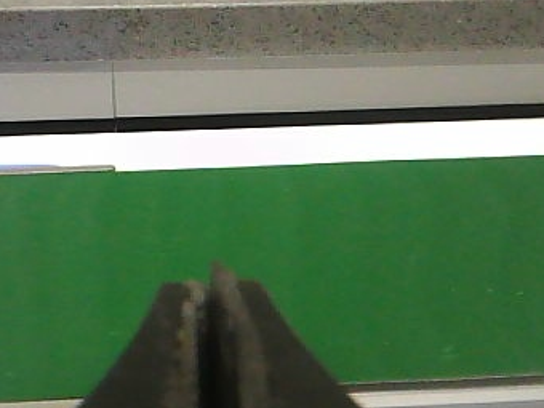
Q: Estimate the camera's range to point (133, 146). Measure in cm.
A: approximately 54.2 cm
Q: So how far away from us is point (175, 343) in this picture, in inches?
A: approximately 3.9 in
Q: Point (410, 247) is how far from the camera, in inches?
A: approximately 13.1 in
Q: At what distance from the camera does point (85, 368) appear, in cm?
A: approximately 26.4 cm
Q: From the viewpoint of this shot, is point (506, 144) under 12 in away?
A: no
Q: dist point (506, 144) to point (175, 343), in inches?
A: approximately 18.9 in
